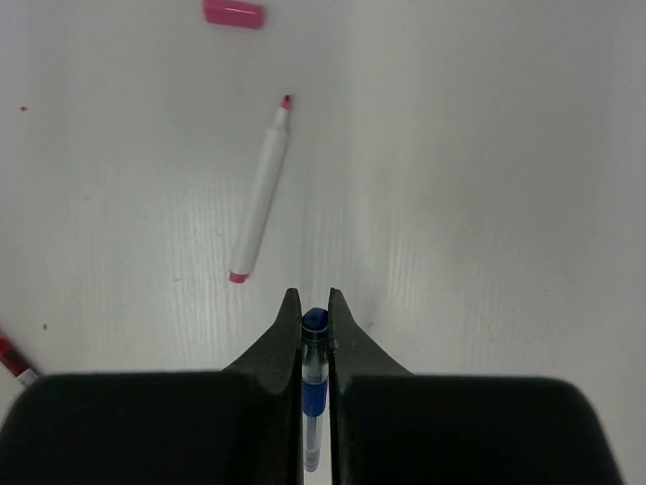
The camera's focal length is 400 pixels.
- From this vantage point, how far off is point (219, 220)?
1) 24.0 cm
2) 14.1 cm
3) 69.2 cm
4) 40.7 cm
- 1) 24.0 cm
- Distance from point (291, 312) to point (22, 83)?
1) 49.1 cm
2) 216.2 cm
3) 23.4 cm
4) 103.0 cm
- 3) 23.4 cm
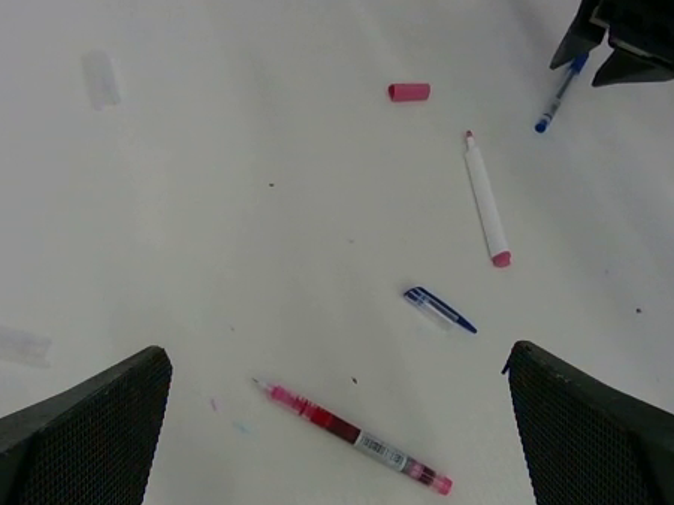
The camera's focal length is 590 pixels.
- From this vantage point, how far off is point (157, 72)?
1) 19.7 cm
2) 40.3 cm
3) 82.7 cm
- 2) 40.3 cm
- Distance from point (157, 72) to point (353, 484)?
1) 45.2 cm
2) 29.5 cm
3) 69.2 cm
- 2) 29.5 cm
